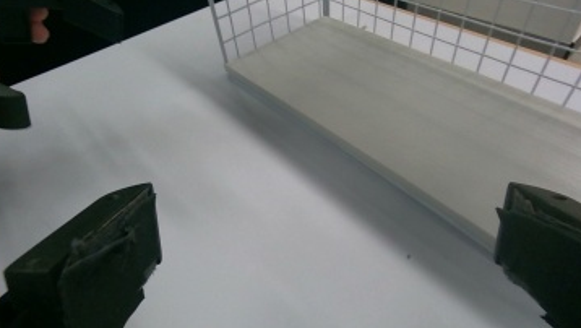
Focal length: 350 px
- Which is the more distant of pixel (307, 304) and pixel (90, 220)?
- pixel (307, 304)
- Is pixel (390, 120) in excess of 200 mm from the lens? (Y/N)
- Y
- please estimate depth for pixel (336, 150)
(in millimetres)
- roughly 301 mm
